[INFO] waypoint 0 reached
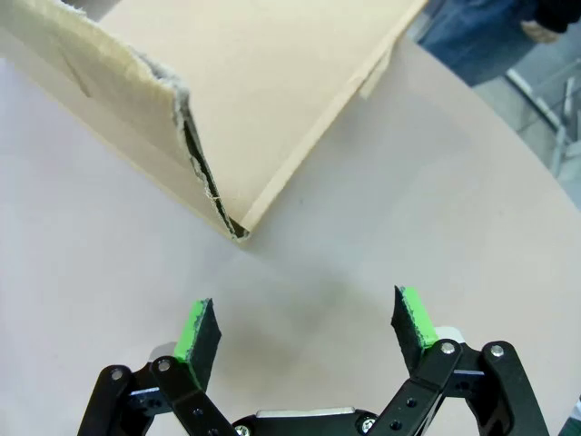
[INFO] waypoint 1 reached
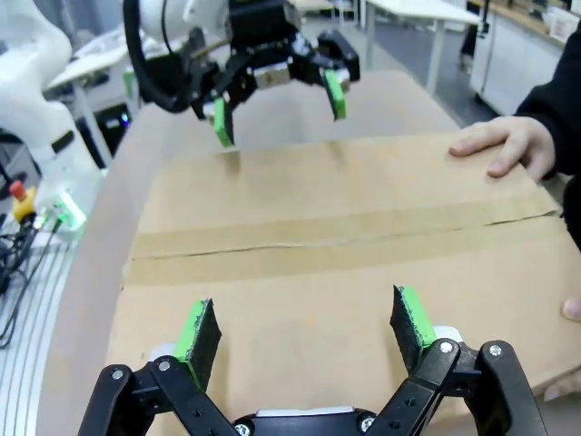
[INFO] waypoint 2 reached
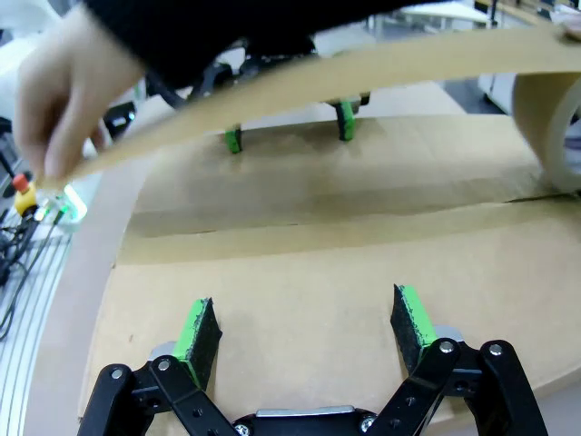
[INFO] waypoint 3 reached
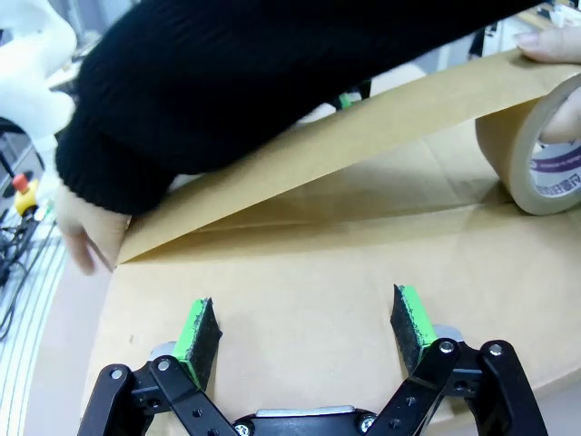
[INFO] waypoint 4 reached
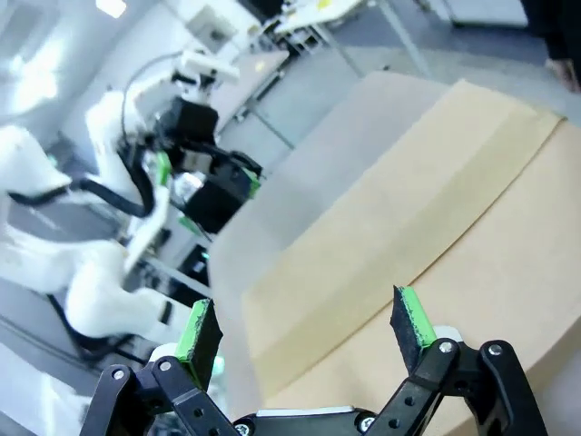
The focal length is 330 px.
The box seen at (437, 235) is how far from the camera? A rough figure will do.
~0.23 m
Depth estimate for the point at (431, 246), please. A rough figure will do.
~0.23 m
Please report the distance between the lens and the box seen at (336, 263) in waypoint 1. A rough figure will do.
~0.20 m
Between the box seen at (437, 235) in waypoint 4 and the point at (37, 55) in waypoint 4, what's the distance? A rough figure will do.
~3.54 m
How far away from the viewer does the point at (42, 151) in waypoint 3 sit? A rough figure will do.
~0.49 m
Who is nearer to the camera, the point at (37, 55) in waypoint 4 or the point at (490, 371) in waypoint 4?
the point at (490, 371) in waypoint 4
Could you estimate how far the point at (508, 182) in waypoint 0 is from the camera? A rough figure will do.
~0.28 m
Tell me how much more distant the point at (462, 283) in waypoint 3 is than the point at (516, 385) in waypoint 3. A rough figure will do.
~0.08 m
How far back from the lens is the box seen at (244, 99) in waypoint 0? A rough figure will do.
~0.26 m
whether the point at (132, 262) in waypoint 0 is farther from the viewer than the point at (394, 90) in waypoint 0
no
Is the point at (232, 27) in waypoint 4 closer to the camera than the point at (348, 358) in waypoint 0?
no
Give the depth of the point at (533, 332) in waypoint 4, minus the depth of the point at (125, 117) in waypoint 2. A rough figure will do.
-1.47 m
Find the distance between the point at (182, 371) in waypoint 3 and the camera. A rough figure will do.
~0.09 m
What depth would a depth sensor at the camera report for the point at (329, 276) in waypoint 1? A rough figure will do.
~0.20 m
